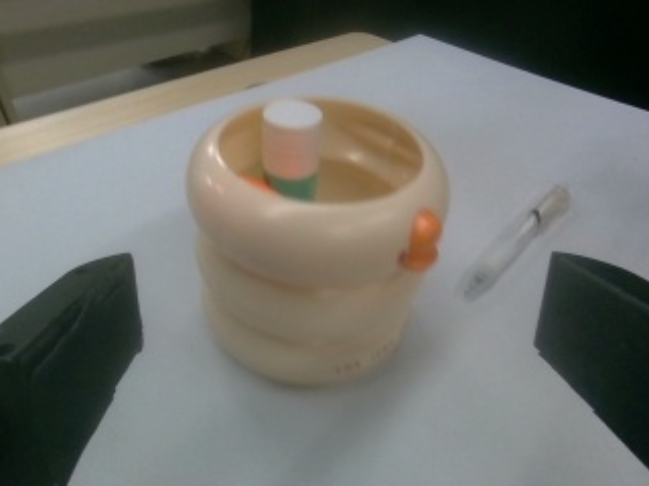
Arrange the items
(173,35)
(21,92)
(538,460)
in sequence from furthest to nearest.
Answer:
1. (173,35)
2. (21,92)
3. (538,460)

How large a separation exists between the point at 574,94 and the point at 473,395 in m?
0.410

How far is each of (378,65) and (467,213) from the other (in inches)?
10.08

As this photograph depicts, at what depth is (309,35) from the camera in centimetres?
139.2

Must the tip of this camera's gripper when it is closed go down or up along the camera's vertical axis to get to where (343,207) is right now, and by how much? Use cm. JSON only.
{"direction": "up", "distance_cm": 1.9}

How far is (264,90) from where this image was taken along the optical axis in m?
0.421

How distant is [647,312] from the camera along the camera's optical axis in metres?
0.072

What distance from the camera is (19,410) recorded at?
5.6 centimetres

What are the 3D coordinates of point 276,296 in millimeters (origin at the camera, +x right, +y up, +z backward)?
(-18, -20, -163)

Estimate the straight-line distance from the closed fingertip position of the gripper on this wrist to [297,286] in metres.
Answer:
0.046

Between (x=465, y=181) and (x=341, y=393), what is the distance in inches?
8.09

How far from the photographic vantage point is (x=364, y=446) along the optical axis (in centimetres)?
18.5

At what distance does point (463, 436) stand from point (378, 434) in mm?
37

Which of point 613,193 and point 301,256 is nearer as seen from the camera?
point 301,256

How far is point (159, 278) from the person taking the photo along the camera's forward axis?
0.782 feet

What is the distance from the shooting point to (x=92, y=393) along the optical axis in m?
0.070

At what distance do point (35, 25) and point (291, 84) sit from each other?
3.877ft

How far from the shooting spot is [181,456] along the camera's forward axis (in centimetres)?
17.3

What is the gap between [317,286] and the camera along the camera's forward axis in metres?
0.155

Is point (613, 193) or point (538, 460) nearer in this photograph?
point (538, 460)

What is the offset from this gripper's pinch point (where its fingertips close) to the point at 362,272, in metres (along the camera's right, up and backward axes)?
(0.011, -0.002, -0.036)

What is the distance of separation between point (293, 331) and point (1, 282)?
6.70 inches

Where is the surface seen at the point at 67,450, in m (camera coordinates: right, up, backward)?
(-0.039, -0.031, -0.063)

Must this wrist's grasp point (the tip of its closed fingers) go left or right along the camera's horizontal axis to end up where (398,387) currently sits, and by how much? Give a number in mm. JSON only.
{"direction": "right", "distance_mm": 32}

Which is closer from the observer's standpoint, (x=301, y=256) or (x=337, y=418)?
(x=301, y=256)

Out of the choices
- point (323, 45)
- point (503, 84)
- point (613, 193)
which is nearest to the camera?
point (613, 193)

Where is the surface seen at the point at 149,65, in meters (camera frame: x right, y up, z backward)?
(-0.780, 0.789, -1.898)
